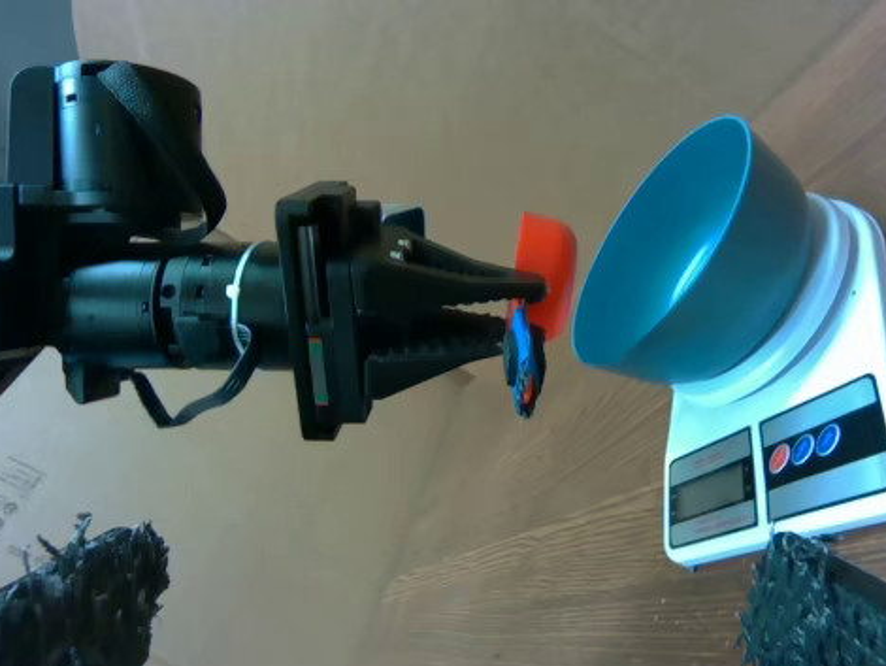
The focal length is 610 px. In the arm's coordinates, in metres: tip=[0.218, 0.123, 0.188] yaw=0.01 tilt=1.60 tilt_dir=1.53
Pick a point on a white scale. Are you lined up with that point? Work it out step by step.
White scale: pixel (794, 444)
Spot straight below the gripper: right of the picture
Gap right in the picture ≈ 0.002 m
Gap up in the picture ≈ 0.186 m
Picture right, in the arm's axes = (cos(yaw), sin(yaw)) = (cos(0.01), sin(0.01)) = (1.000, 0.010)
Picture up, in the arm's axes = (-sin(yaw), cos(yaw)) = (-0.010, 1.000)
Move = gap right × picture right + gap up × picture up = 0.002 × (1.000, 0.010) + 0.186 × (-0.010, 1.000) = (0.000, 0.186) m
Goal = tip + move = (0.218, 0.123) + (0.000, 0.186) = (0.218, 0.309) m
Distance to move = √(0.000² + 0.186²) = 0.186 m
Lined up (within 0.02 m)? 0.186 ≥ 0.02, so no
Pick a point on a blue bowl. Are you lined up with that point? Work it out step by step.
Blue bowl: pixel (715, 255)
Spot straight below the gripper: right of the picture
Gap right in the picture ≈ 0.057 m (as if seen from straight overhead; perspective puts the point's pixel left of the landing spot)
Gap up in the picture ≈ 0.208 m
Picture right, in the arm's axes = (cos(yaw), sin(yaw)) = (cos(0.01), sin(0.01)) = (1.000, 0.010)
Picture up, in the arm's axes = (-sin(yaw), cos(yaw)) = (-0.010, 1.000)
Move = gap right × picture right + gap up × picture up = 0.057 × (1.000, 0.010) + 0.208 × (-0.010, 1.000) = (0.055, 0.209) m
Goal = tip + move = (0.218, 0.123) + (0.055, 0.209) = (0.273, 0.332) m
Distance to move = √(0.055² + 0.209²) = 0.216 m
Lined up (within 0.02 m)? 0.216 ≥ 0.02, so no
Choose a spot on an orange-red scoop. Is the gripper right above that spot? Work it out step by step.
Orange-red scoop: pixel (547, 251)
Spot straight below the gripper: right of the picture
Gap right in the picture ≈ 0.021 m (as if seen from straight overhead; perspective puts the point's pixel left of the landing spot)
Gap up in the picture ≈ 0.192 m
Picture right, in the arm's axes = (cos(yaw), sin(yaw)) = (cos(0.01), sin(0.01)) = (1.000, 0.010)
Picture up, in the arm's axes = (-sin(yaw), cos(yaw)) = (-0.010, 1.000)
Move = gap right × picture right + gap up × picture up = 0.021 × (1.000, 0.010) + 0.192 × (-0.010, 1.000) = (0.019, 0.192) m
Goal = tip + move = (0.218, 0.123) + (0.019, 0.192) = (0.237, 0.315) m
Distance to move = √(0.019² + 0.192²) = 0.193 m
Lined up (within 0.02 m)? 0.193 ≥ 0.02, so no
